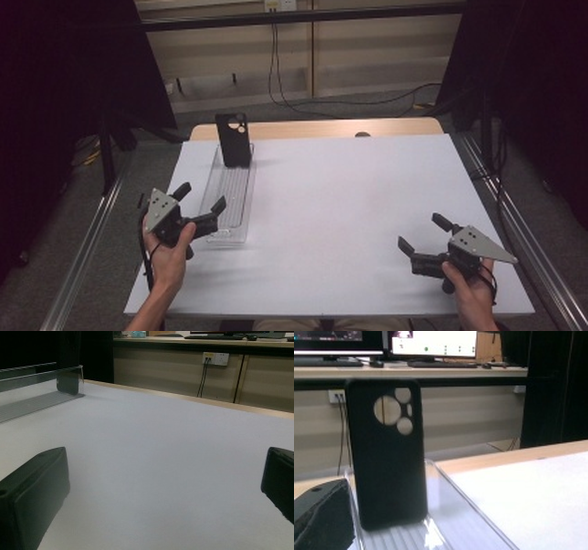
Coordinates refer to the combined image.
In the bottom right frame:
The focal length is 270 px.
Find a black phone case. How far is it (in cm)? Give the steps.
Pixel: (387, 453)
Edges: (382, 379), (394, 525)
Size in pixels = √((394 - 382)² + (525 - 379)²) = 146 px
Physical size ≈ 16.1 cm
Depth = focal length · physical size / size in pixels = 270 · 16.1 / 146 = 29.8 cm
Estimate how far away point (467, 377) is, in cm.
118.8
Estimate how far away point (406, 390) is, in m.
0.284
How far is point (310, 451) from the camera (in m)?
1.357
